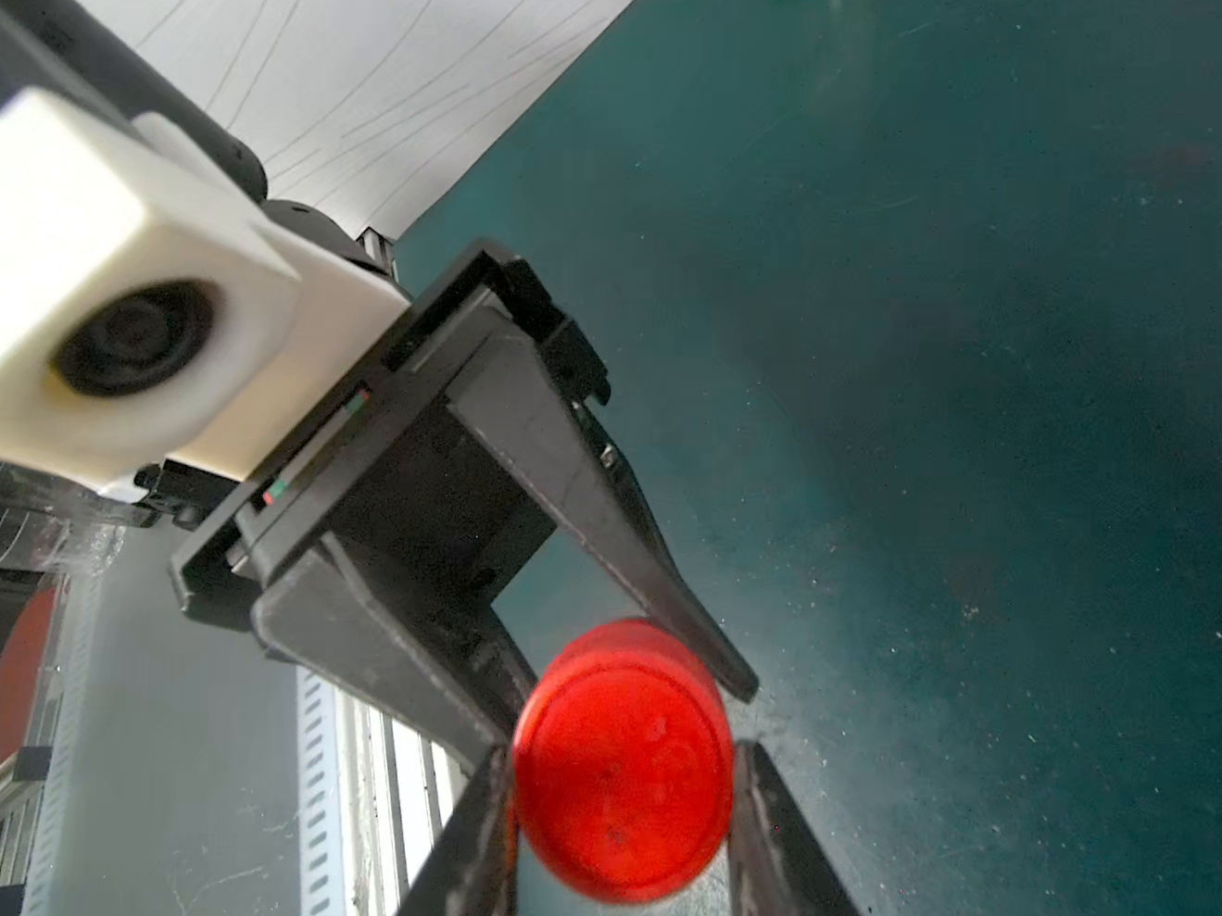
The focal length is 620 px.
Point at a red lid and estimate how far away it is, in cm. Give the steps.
Location: (623, 759)
Edge pixels: (513, 761), (734, 761)
Apparent span = 734 - 513 = 221 px
Real span ~ 3.1 cm
Depth = focal length * real span / apparent span = 620 * 3.1 / 221 = 8.7 cm
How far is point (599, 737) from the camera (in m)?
0.087
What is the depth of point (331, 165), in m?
0.567
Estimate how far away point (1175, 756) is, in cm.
20.3
